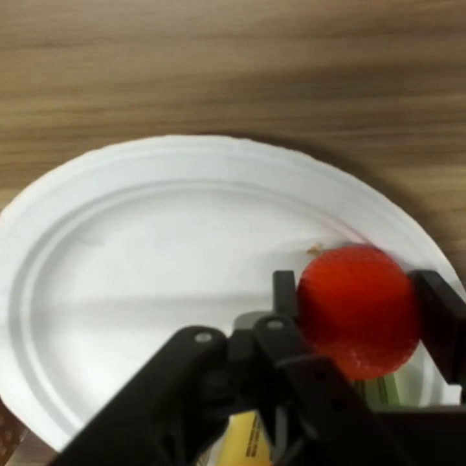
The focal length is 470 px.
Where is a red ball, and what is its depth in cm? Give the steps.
Location: (360, 322)
Edges: (343, 246), (372, 378)
Size in pixels = √((372 - 343)² + (378 - 246)²) = 135 px
Physical size ≈ 4.6 cm
Depth = focal length · physical size / size in pixels = 470 · 4.6 / 135 = 16.0 cm
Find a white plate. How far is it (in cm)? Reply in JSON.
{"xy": [138, 244], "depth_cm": 19.9}
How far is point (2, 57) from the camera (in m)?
0.173
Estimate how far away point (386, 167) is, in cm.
17.1
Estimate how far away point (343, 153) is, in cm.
17.1
